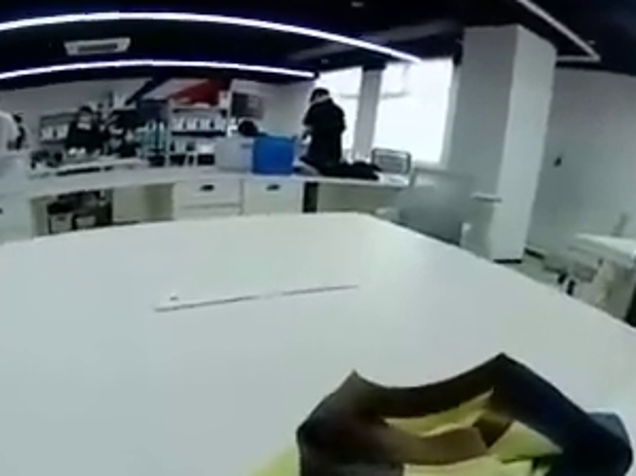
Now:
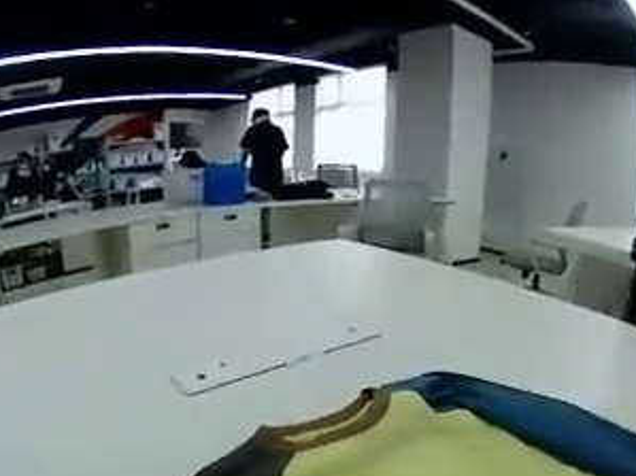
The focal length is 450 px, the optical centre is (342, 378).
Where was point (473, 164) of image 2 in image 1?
[526, 166]
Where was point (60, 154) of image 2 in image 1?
[123, 111]
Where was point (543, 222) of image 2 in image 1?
[585, 229]
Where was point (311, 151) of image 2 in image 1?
[371, 136]
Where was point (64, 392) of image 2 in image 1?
[66, 302]
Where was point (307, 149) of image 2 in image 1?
[367, 133]
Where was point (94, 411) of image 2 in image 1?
[84, 317]
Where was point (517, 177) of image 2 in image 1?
[568, 184]
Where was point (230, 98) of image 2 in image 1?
[297, 75]
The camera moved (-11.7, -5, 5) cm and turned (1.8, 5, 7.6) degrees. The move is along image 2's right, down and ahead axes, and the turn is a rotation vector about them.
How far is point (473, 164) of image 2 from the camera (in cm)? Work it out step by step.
Same point in image 1: (526, 166)
Lens distortion: too large to triangulate
Depth by eye ≈ 407.1 cm
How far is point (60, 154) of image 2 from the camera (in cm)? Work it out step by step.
Same point in image 1: (123, 111)
Lens distortion: too large to triangulate
Depth by eye ≈ 437.8 cm
